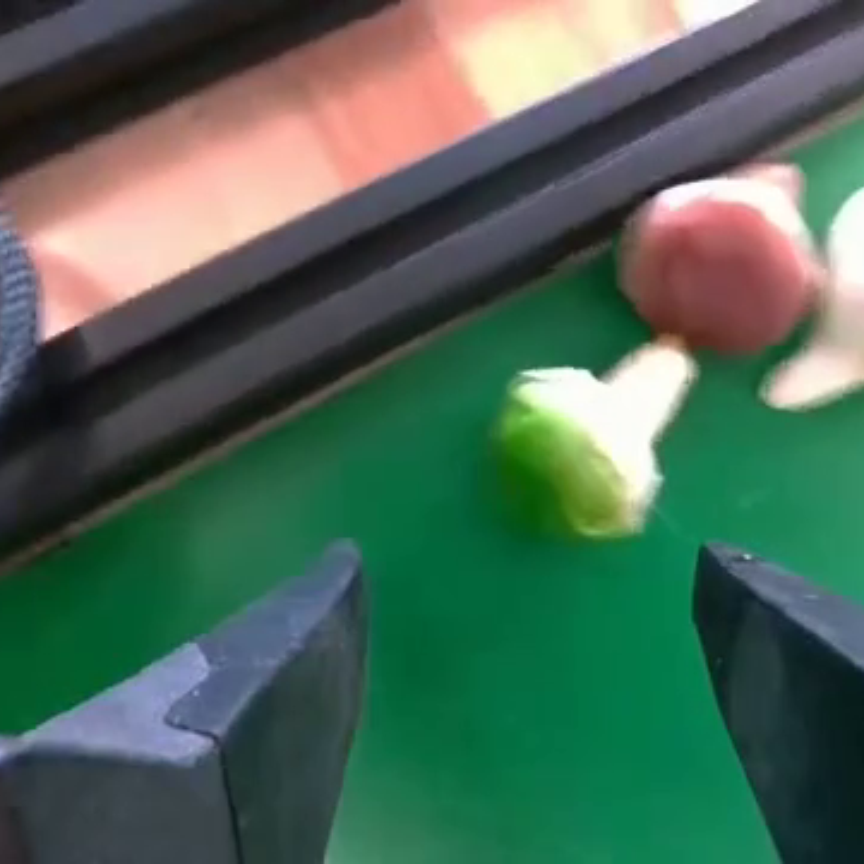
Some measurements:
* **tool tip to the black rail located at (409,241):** 2 in.
